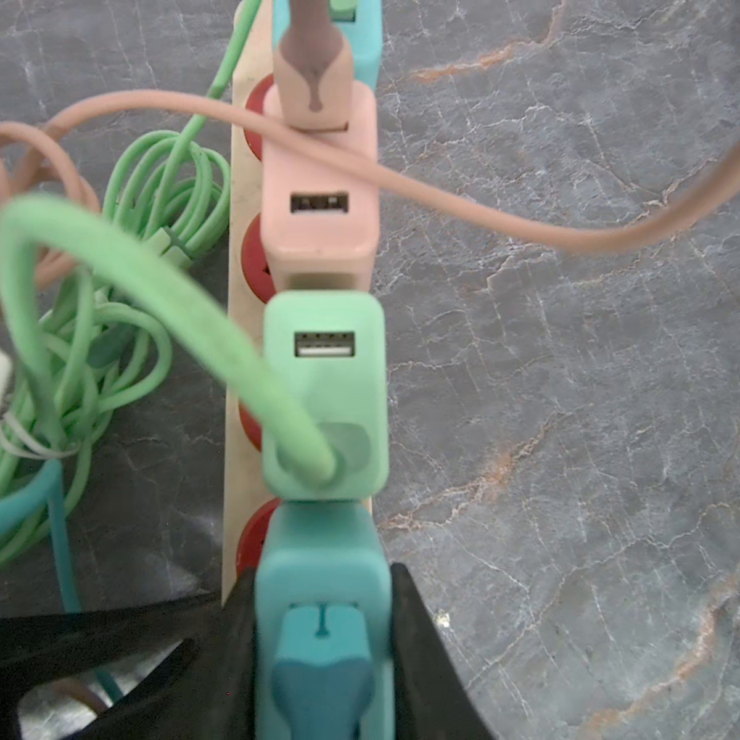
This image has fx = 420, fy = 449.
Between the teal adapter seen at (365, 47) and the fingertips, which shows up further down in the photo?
The fingertips.
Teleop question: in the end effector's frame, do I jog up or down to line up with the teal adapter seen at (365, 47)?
Up.
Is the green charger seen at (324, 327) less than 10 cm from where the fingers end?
Yep
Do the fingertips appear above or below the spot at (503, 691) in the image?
Above.
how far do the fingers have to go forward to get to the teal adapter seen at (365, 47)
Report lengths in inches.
Roughly 1.7 in.
